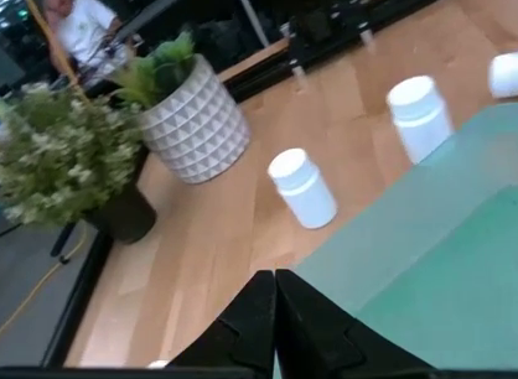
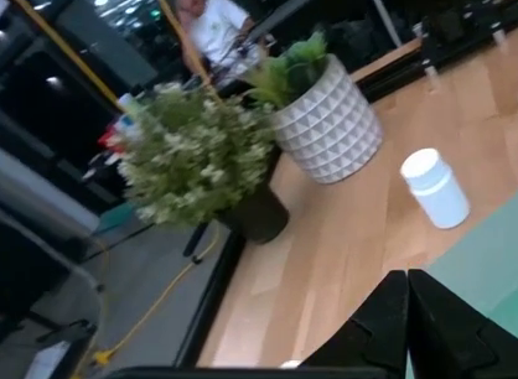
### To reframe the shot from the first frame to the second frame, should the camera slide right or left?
left

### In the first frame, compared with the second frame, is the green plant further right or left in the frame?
left

